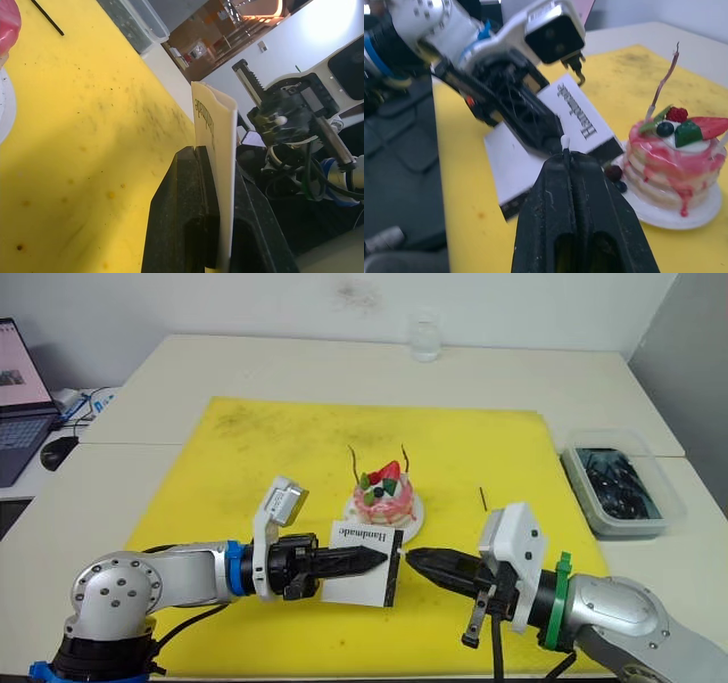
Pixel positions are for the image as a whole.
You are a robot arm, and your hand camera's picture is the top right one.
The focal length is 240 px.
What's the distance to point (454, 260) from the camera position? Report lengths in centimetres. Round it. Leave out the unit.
20

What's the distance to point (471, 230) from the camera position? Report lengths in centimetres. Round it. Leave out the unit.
22

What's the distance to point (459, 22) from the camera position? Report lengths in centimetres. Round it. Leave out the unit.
21

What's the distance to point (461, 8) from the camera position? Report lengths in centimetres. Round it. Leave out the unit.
23

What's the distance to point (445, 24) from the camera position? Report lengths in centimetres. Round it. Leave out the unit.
21

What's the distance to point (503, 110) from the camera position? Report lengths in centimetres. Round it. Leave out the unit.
16

